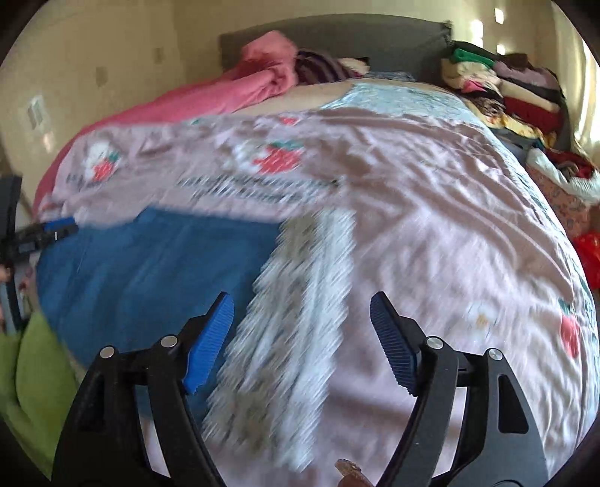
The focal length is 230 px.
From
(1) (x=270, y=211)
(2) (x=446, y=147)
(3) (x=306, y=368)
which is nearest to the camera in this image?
(3) (x=306, y=368)

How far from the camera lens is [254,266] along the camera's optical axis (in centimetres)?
18.9

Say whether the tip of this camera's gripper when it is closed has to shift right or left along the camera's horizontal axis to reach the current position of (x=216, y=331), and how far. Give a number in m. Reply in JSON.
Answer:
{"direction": "left", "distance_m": 0.036}

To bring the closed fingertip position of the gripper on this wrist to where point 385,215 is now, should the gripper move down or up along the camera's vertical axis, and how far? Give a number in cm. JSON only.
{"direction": "up", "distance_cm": 6.1}

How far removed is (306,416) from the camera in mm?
101

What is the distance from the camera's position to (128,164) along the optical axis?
0.498m

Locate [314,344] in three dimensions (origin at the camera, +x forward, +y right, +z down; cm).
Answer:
(13.4, 1.0, 6.6)

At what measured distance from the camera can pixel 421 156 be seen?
327 millimetres

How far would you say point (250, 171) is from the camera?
1.116 feet

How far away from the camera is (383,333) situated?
0.092 meters

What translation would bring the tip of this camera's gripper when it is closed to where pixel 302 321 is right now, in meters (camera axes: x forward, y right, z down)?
(0.016, 0.001, 0.018)

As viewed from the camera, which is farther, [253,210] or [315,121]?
[315,121]

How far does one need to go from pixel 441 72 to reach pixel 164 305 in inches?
82.75

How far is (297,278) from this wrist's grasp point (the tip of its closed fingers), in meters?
0.039

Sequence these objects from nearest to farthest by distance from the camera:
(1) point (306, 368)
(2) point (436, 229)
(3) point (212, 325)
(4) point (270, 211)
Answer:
(3) point (212, 325) < (1) point (306, 368) < (2) point (436, 229) < (4) point (270, 211)

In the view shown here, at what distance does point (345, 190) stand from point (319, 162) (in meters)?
0.091

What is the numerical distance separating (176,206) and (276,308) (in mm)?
242

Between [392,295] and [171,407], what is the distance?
157 mm

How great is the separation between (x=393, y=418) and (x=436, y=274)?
0.116m

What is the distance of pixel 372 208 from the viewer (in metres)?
0.239

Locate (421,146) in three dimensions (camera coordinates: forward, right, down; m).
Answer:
(0.358, 0.225, -0.171)

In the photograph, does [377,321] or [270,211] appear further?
[270,211]

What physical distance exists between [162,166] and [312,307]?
456mm

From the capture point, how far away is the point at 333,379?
0.127 m

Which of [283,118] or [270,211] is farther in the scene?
[283,118]

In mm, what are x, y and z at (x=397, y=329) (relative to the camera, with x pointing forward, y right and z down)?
(79, 38, 35)

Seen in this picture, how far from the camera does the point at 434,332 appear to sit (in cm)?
13.1
